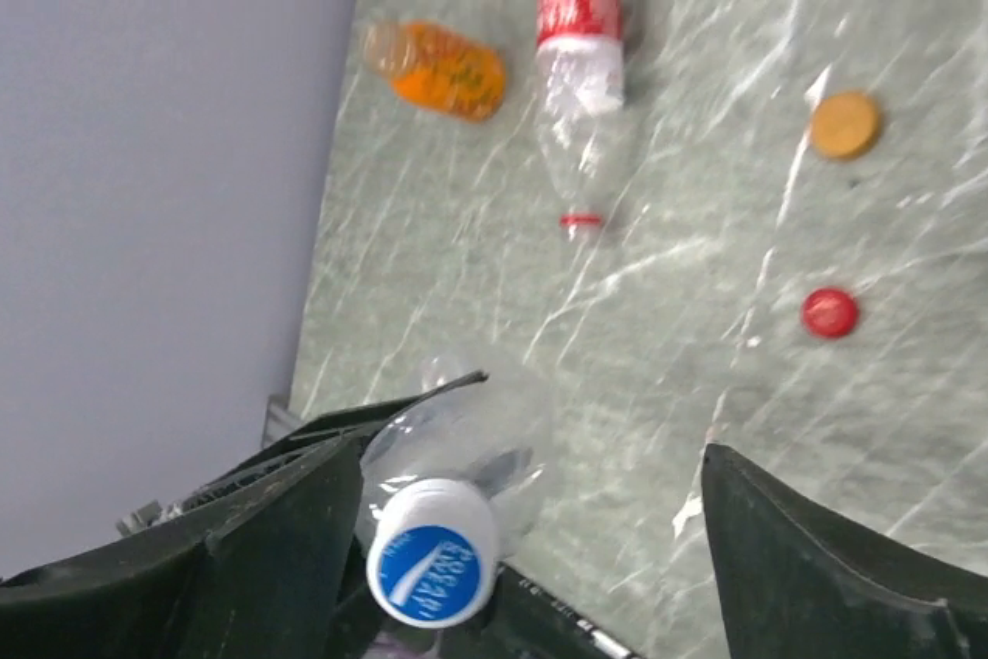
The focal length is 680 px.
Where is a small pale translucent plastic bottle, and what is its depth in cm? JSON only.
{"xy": [444, 438], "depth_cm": 21.2}
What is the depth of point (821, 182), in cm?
42.0
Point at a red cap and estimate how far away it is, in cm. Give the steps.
Position in the image: (829, 306)
Edge pixels: (830, 287), (830, 337)
Size in the image = 337 - 287 = 50 px
Actual size: about 3.0 cm
Depth = focal length * actual size / size in the image = 680 * 3.0 / 50 = 40.8 cm
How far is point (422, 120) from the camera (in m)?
0.635
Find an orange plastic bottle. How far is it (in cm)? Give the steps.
Position in the image: (444, 70)
Edge pixels: (363, 43), (504, 90)
Size in the image = sqrt((504 - 363)^2 + (90 - 43)^2) = 149 px
Actual size: about 11.7 cm
Depth = focal length * actual size / size in the image = 680 * 11.7 / 149 = 53.4 cm
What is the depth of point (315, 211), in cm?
76.2
